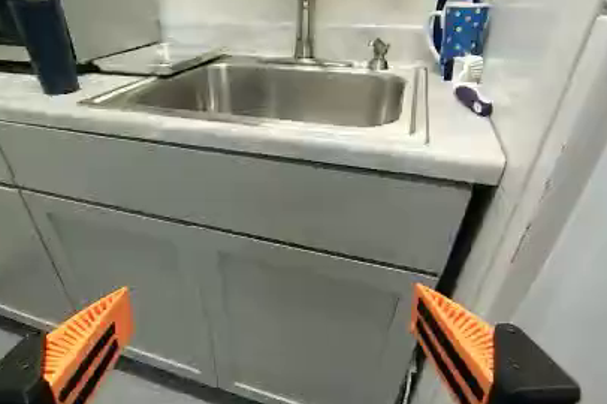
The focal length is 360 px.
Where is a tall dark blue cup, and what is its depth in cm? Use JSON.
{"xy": [44, 45], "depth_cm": 67.1}
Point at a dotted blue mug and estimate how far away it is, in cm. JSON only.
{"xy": [465, 32], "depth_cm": 74.3}
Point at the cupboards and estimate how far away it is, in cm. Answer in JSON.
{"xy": [226, 292], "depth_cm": 76.5}
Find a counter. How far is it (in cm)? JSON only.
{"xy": [459, 153], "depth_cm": 46.6}
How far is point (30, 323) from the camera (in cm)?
120.2
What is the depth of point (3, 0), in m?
0.79
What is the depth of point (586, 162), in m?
0.28
